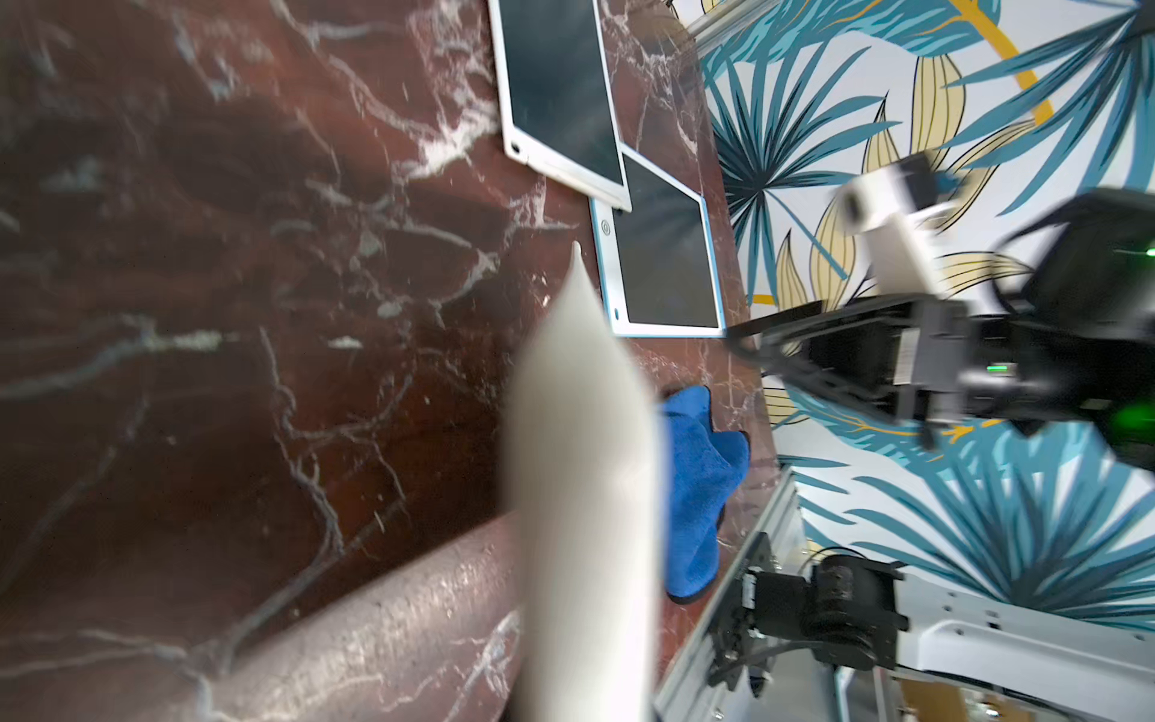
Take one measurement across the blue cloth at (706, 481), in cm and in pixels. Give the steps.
Actual size ≈ 18.7 cm
Edges: (706, 388), (708, 585)
Apparent size = √((708 − 706)² + (585 − 388)²) = 197 px
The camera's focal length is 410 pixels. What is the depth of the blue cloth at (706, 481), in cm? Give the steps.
Depth = focal length × actual size / apparent size = 410 × 18.7 / 197 = 38.9 cm
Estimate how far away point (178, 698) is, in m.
0.133
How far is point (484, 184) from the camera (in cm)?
27.0
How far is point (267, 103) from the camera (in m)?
0.179
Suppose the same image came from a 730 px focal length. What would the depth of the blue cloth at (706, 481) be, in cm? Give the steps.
Depth = focal length × actual size / apparent size = 730 × 18.7 / 197 = 69.3 cm
